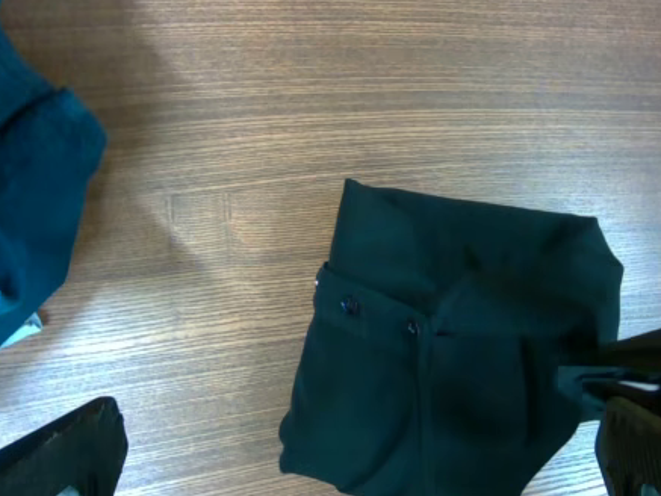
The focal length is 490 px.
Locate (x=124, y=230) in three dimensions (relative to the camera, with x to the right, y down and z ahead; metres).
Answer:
(-0.129, -0.011, 0.320)

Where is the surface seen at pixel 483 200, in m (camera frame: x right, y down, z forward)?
(0.114, -0.036, 0.359)

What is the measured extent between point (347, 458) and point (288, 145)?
204mm

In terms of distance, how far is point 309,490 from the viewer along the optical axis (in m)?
0.33

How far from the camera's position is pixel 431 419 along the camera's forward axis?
0.29m

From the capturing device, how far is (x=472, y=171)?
14.11 inches

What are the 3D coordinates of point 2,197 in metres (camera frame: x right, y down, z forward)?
(-0.158, -0.024, 0.247)

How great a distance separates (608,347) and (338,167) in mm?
202

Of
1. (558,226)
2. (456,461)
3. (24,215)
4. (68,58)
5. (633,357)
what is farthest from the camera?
(558,226)

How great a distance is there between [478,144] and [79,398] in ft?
1.05

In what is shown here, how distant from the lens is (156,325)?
321 millimetres

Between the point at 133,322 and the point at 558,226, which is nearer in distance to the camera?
the point at 133,322

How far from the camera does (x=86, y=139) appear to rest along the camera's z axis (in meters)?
0.27

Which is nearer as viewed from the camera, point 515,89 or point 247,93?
point 247,93

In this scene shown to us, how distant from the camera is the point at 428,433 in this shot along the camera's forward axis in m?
0.29

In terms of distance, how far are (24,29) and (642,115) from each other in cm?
45.0

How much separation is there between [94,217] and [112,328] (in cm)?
7.1

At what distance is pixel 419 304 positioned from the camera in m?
0.27

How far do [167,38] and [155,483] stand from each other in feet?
0.94

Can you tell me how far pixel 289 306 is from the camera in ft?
1.10

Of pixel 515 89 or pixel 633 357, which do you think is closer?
pixel 633 357

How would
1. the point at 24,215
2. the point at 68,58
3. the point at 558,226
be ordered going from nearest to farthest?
1. the point at 24,215
2. the point at 68,58
3. the point at 558,226

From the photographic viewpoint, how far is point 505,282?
0.28m
